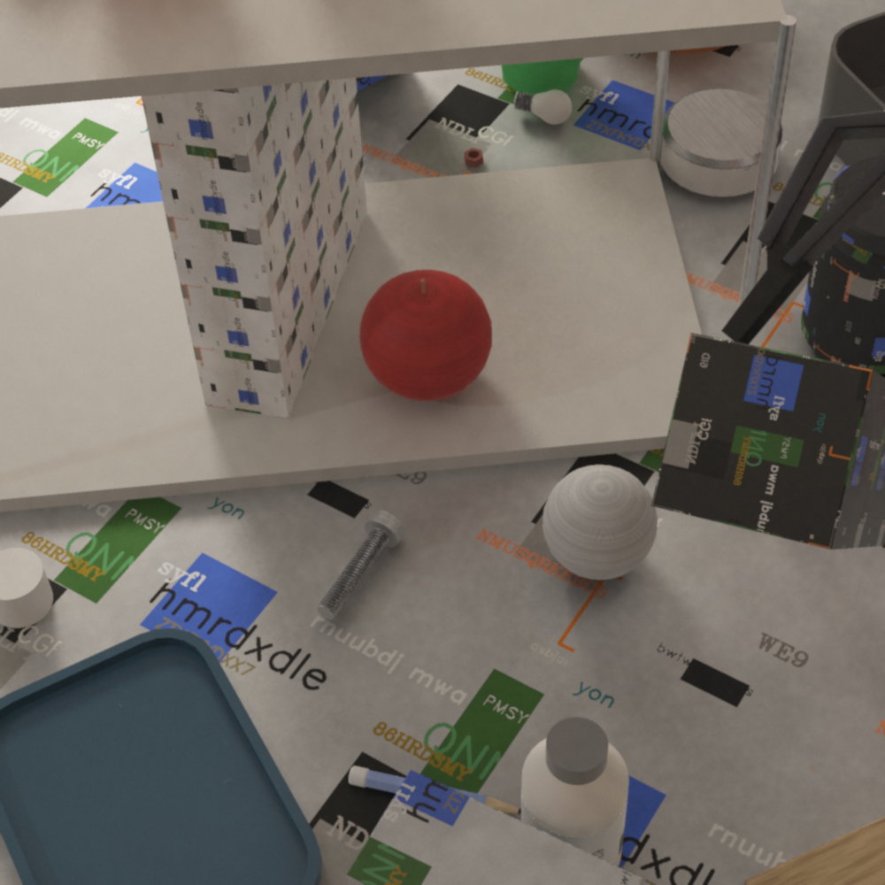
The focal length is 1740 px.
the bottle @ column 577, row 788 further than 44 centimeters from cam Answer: Yes
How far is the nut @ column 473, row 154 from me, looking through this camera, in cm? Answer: Approx. 126.8 centimeters
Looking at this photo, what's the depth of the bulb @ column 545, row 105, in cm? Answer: Approx. 127.5 centimeters
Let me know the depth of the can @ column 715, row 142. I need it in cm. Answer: Approx. 122.1 centimeters
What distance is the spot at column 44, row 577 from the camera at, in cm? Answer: Approx. 101.4 centimeters
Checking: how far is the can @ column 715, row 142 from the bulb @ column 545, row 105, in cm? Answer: Approx. 13.3 centimeters
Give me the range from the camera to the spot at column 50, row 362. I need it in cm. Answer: Approx. 113.8 centimeters
